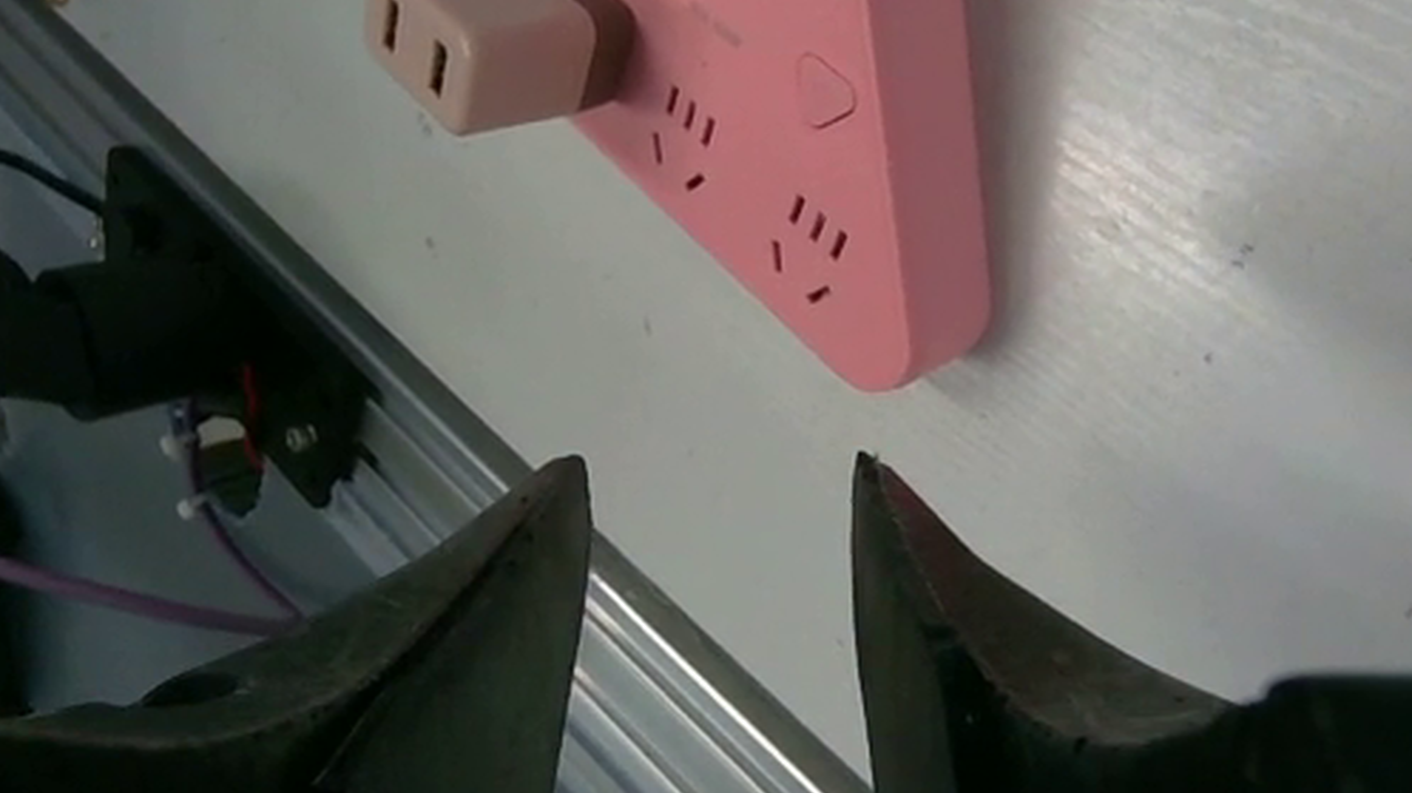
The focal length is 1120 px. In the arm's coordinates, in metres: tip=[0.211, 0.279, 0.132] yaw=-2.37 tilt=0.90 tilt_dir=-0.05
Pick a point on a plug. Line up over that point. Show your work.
Plug: at (495, 35)
Going straight down, the gripper lands at: (1102, 317)
Offset right in the picture: about -0.101 m
Offset up in the picture: about 0.058 m
Picture right, in the arm's axes = (cos(yaw), sin(yaw)) = (cos(-2.37), sin(-2.37)) = (-0.717, -0.697)
Picture up, in the arm's axes = (-sin(yaw), cos(yaw)) = (0.697, -0.717)
Move = offset right * picture right + offset up * picture up = -0.101 * (-0.717, -0.697) + 0.058 * (0.697, -0.717) = (0.113, 0.029) m
Target = tip + move = (0.211, 0.279) + (0.113, 0.029) = (0.324, 0.308) m
Distance to move = sqrt(0.113^2 + 0.029^2) = 0.117 m
Lined up before the move (within 0.02 m)? 0.117 >= 0.02, so no
